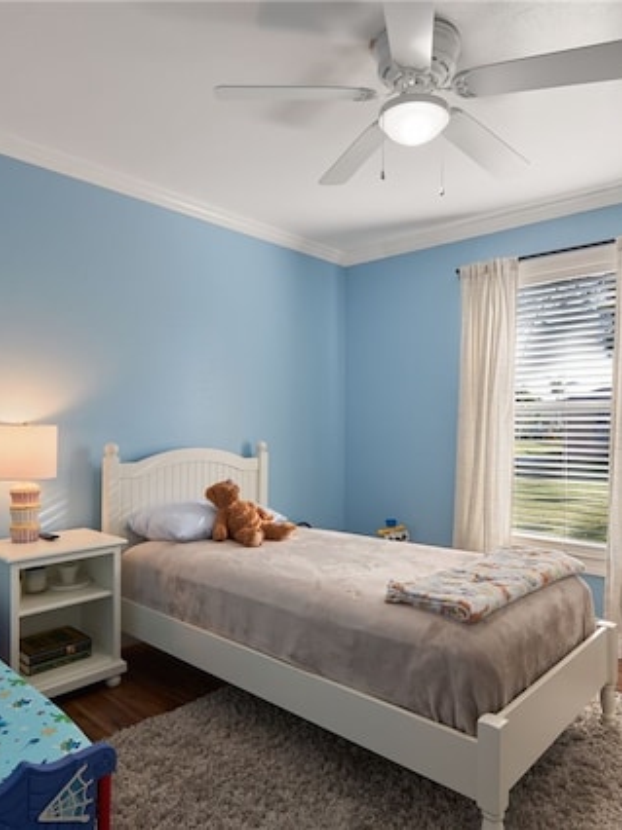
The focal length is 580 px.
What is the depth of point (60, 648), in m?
2.793
